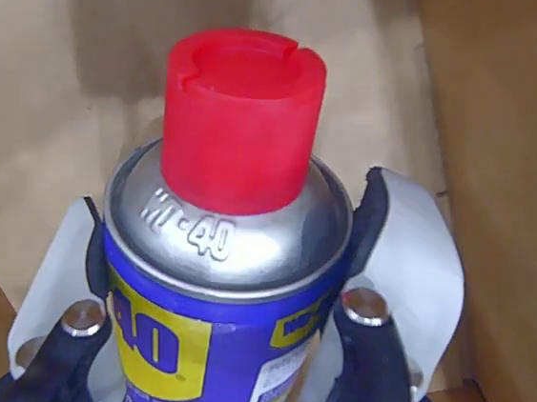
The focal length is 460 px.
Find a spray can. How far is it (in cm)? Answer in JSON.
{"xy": [226, 222], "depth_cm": 9.3}
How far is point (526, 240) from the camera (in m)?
0.131
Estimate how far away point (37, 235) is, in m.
0.218
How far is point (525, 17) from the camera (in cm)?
9.6
